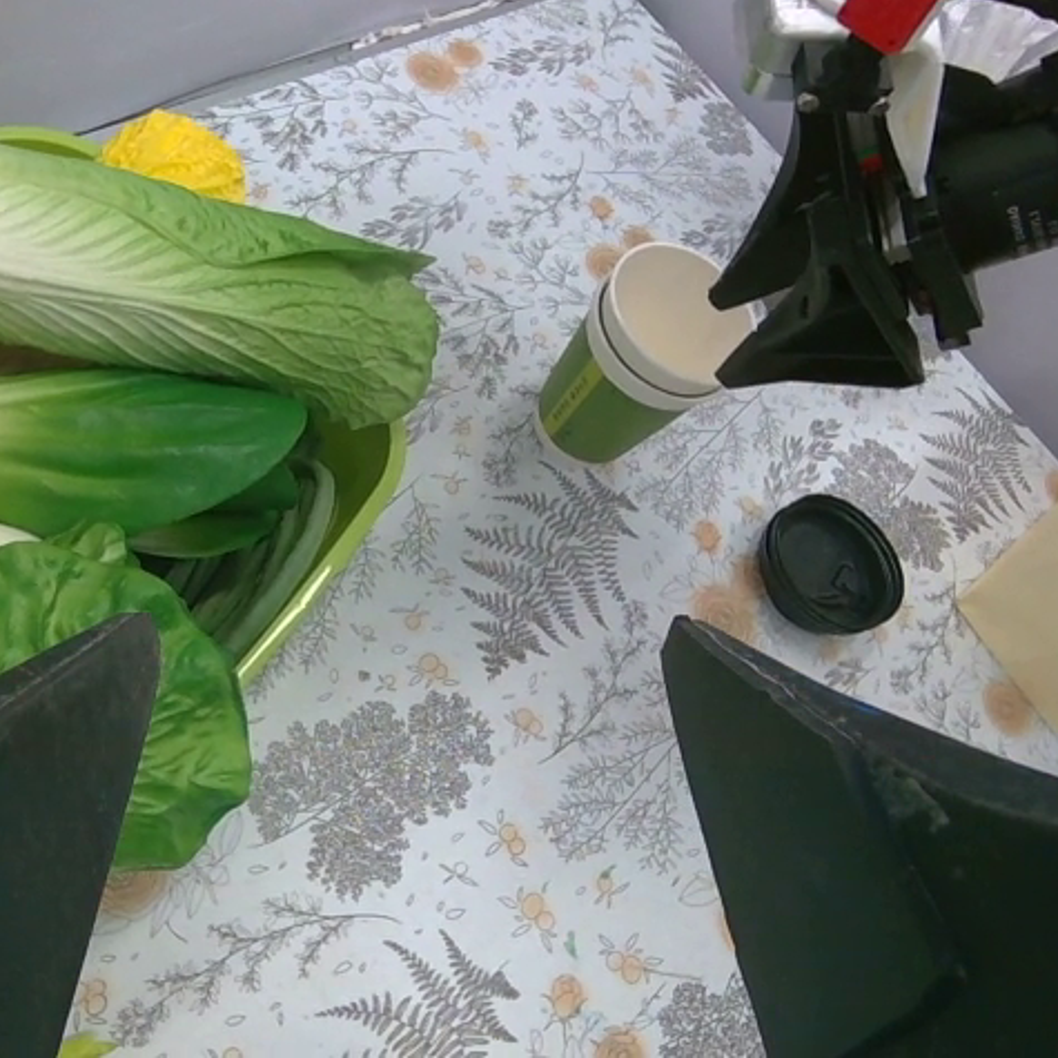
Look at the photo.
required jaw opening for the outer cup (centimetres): 7.5
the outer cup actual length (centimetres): 13.1
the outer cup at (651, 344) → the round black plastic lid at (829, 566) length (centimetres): 20.8
